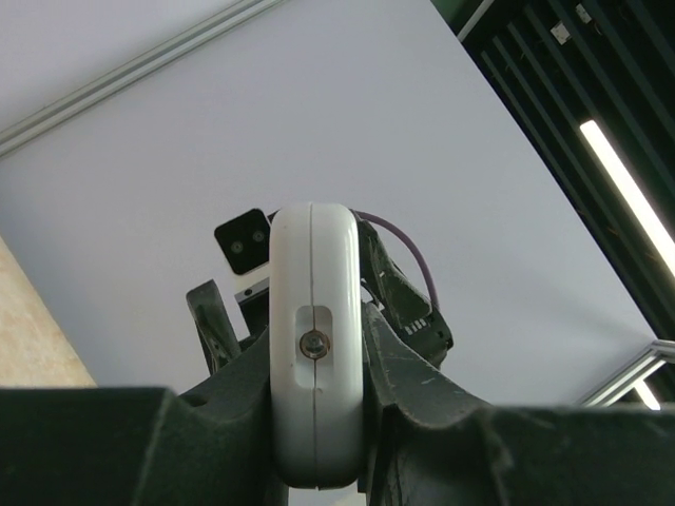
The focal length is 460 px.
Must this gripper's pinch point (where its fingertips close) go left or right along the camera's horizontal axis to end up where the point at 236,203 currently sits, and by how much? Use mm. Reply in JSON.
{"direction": "left", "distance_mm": 188}

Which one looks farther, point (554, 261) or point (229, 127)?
point (554, 261)

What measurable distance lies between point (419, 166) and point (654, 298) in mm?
2358

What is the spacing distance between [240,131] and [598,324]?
81.3 centimetres

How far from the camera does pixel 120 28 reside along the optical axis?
0.749 m

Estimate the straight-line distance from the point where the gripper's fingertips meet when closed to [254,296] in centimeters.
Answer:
17.8

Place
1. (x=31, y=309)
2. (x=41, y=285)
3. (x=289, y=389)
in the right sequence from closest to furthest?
(x=289, y=389)
(x=31, y=309)
(x=41, y=285)

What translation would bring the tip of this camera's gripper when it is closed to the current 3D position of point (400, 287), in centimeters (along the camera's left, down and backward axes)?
(-3.5, -0.1, -9.2)

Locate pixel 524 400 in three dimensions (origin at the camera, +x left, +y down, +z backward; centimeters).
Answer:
(-36.9, 29.0, -90.0)

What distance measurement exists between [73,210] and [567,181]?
257.6cm

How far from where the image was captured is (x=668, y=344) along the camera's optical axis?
929 mm

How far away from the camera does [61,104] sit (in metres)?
0.815

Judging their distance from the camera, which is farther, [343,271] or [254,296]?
[254,296]

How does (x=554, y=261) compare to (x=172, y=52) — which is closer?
(x=172, y=52)

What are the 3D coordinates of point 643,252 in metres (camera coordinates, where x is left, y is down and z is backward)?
(-1.630, -0.003, -2.430)

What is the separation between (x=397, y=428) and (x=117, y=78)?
0.940 m

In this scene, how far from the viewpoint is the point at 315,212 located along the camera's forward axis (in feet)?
0.289

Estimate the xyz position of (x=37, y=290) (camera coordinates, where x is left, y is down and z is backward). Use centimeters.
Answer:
(53.8, 6.7, -80.1)

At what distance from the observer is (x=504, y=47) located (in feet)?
8.118

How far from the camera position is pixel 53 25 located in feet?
2.139

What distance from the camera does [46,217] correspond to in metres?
0.816

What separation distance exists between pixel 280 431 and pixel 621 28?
235.7 centimetres

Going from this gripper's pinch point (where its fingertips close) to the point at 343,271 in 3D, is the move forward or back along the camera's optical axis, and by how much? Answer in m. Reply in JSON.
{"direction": "back", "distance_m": 0.064}

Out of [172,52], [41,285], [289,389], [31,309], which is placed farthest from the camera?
[172,52]

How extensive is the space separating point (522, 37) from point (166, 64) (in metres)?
2.057

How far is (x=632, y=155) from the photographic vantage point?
2196 mm

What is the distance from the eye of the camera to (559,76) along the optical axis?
2309mm
